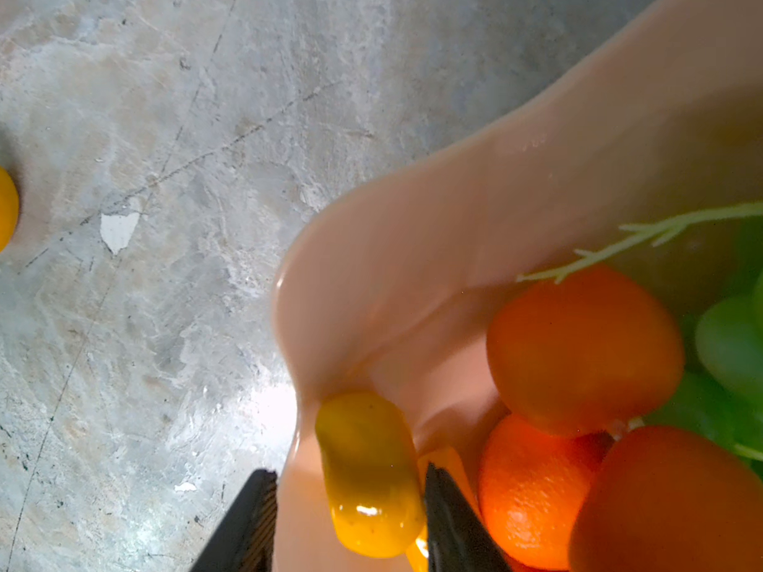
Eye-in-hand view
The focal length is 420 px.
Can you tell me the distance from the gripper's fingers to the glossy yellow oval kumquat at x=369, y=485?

7 millimetres

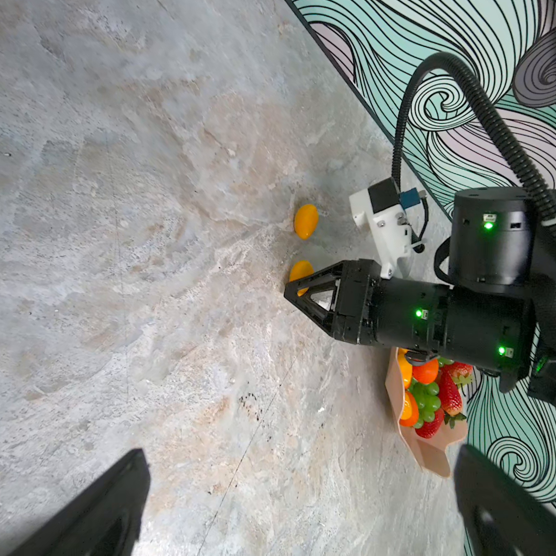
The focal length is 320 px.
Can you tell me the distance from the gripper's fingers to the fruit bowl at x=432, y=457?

446 millimetres

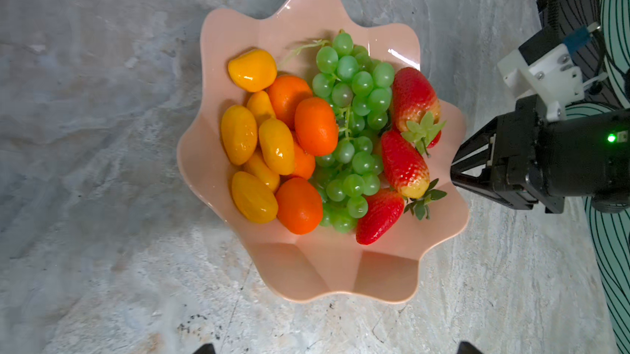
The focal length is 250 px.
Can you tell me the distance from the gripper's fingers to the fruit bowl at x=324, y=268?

100 millimetres

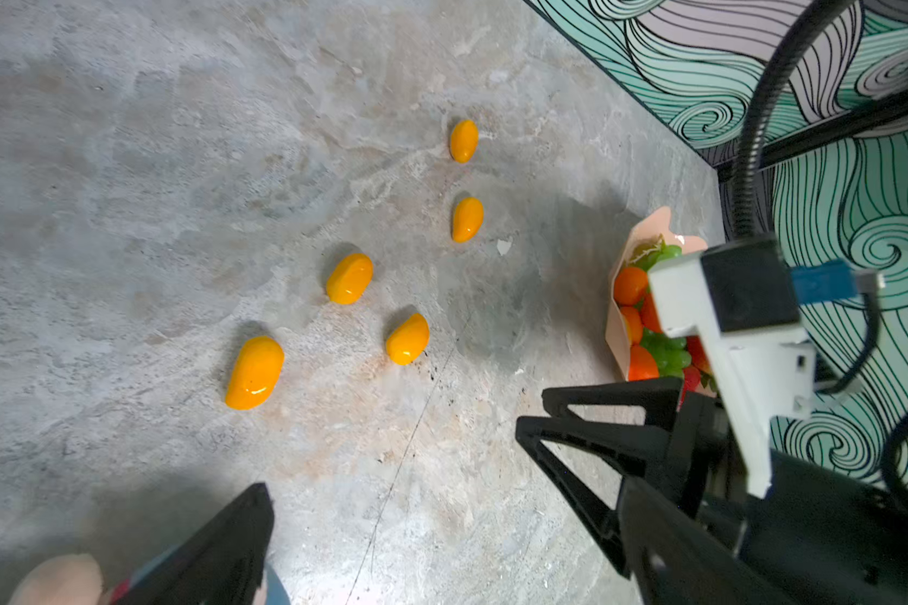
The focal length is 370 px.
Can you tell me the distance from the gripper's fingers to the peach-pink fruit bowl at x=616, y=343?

311 millimetres

